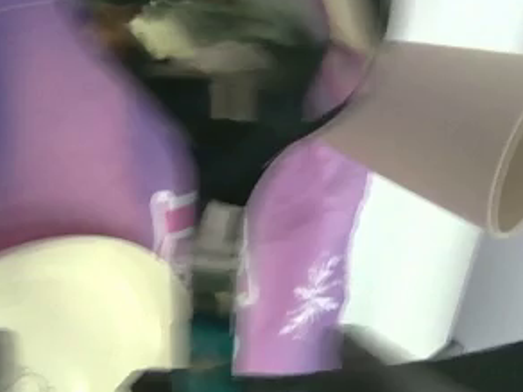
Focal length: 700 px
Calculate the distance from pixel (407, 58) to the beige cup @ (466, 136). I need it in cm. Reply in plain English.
Taking depth into account, pixel (407, 58) and the beige cup @ (466, 136) are 5.7 cm apart.
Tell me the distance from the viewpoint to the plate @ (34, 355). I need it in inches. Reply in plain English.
From the viewpoint of this photo, the plate @ (34, 355) is 12.1 in away.
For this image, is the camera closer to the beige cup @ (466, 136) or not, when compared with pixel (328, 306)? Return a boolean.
true
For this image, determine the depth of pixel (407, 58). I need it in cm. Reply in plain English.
In this image, the depth of pixel (407, 58) is roughly 36.5 cm.
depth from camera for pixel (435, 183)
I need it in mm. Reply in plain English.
Relative to the camera, pixel (435, 183) sits at a depth of 352 mm.
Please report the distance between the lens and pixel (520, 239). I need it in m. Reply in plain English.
In camera coordinates, pixel (520, 239) has a depth of 0.771 m.
